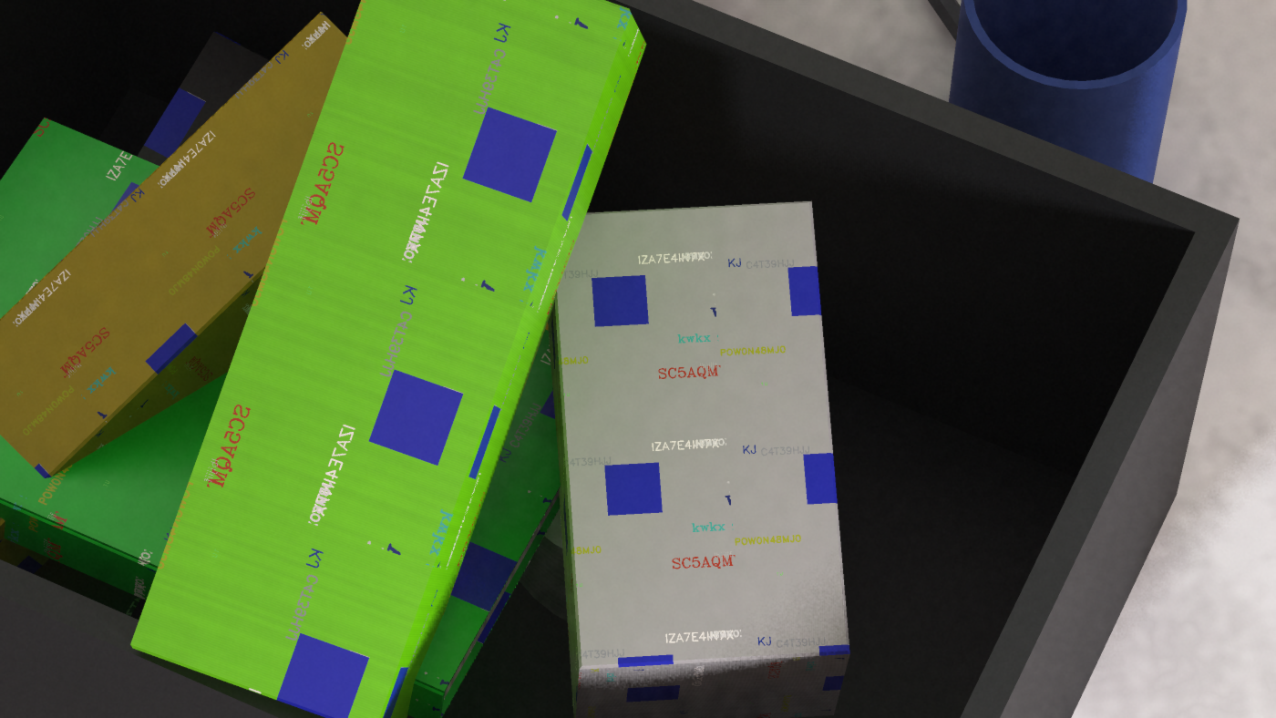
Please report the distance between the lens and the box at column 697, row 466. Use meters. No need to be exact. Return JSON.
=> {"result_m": 1.4}
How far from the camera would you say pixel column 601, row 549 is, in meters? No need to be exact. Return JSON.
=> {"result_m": 1.4}
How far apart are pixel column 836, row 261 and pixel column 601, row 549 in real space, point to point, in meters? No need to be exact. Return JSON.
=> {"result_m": 0.2}
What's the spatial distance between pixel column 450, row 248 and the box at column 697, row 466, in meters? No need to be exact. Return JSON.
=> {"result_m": 0.1}
